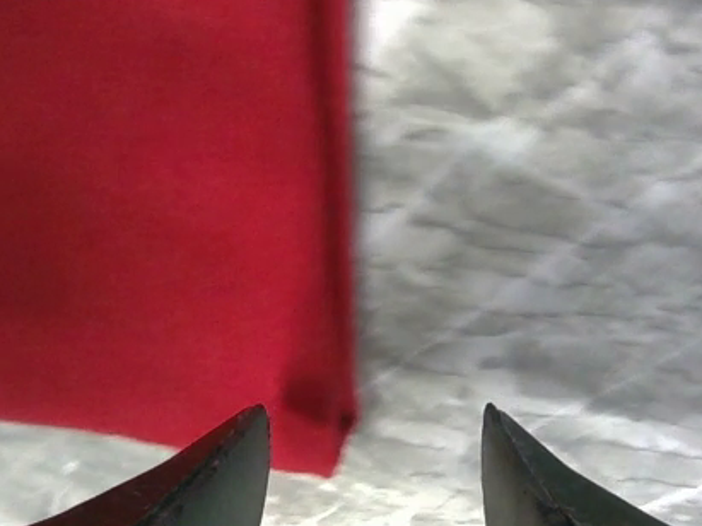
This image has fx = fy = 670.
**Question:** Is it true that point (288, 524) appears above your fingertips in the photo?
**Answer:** no

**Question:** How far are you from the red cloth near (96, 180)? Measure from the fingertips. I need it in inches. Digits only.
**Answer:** 3.0

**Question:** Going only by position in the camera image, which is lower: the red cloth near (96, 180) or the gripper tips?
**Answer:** the gripper tips

